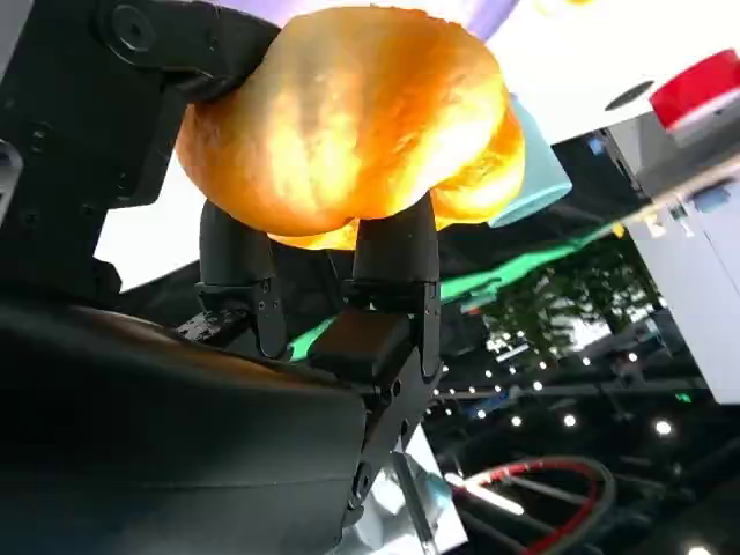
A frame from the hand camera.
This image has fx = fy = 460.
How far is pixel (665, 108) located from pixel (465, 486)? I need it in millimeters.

Roughly 4154 mm

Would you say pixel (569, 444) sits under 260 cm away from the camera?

No

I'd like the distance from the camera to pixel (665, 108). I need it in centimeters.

Roughly 54.6 cm

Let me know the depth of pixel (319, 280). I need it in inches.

Roughly 33.0 in

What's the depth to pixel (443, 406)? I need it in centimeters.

Roughly 411.3 cm

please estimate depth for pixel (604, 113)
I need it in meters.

Roughly 0.548 m

